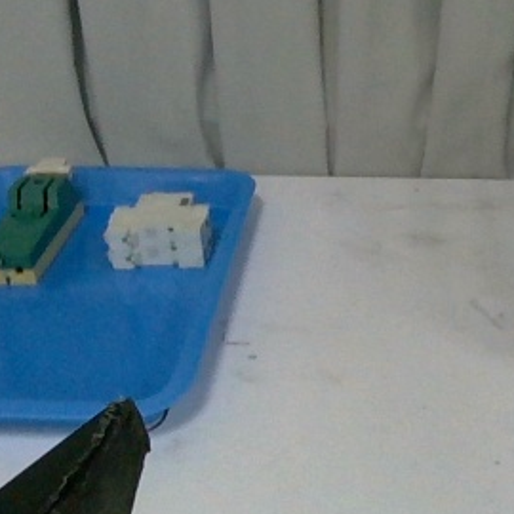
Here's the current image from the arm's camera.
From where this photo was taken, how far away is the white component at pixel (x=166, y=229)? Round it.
About 0.60 meters
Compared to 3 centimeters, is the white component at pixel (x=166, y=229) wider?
Yes
